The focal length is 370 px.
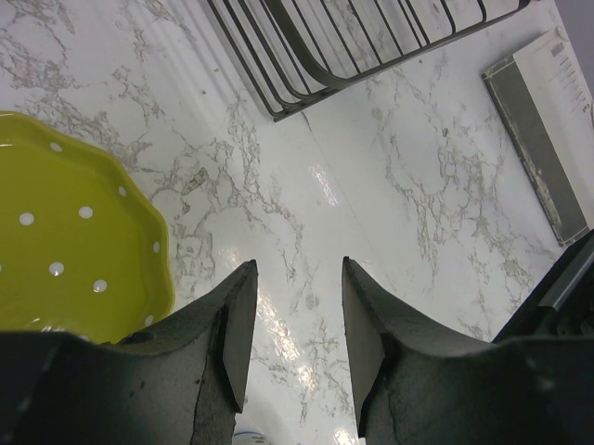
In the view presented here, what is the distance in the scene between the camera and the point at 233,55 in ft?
0.974

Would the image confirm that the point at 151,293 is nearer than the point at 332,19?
Yes

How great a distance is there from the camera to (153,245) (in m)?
0.235

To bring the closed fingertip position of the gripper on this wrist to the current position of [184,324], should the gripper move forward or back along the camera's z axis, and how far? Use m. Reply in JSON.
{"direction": "back", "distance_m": 0.065}

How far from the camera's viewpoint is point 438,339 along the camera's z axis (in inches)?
2.77

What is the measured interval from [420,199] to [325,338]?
0.174 m

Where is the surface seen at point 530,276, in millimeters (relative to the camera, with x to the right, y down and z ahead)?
(285, 67, 451)

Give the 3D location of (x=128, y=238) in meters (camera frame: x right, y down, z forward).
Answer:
(-0.113, 0.010, 0.236)

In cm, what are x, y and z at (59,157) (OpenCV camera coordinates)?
(-14.9, -4.1, 22.0)

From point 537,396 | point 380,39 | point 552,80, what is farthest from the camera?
point 552,80

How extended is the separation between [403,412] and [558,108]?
1.812 feet

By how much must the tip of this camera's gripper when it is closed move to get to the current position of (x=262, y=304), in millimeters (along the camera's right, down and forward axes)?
(-30, 45, 135)

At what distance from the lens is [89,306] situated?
223 millimetres

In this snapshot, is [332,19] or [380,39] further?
[380,39]

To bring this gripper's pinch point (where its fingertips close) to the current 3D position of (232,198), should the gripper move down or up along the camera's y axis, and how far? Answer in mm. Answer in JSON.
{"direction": "up", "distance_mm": 38}

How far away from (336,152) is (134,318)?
0.701 feet

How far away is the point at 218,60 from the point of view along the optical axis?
29.0 cm

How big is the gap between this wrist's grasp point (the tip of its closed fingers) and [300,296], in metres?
0.157

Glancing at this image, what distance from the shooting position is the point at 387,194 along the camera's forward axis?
0.356 meters

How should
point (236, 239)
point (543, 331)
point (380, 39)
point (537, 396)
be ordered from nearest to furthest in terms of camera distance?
1. point (537, 396)
2. point (236, 239)
3. point (380, 39)
4. point (543, 331)

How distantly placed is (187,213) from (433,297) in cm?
25.5

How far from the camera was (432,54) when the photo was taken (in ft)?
1.346

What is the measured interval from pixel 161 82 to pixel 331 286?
0.694 ft

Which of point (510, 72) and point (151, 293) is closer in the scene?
point (151, 293)

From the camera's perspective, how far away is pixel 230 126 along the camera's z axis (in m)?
0.289

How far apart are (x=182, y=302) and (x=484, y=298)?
32.8 cm

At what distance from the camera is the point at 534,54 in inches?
18.01
